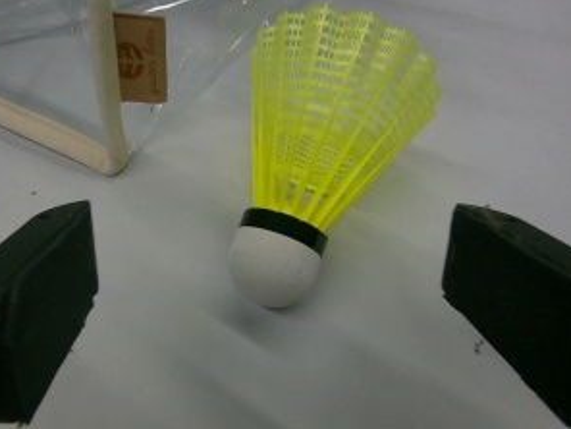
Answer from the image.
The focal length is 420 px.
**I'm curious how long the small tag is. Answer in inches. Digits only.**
1.2

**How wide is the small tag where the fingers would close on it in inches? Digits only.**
0.6

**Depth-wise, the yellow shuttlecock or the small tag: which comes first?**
yellow shuttlecock

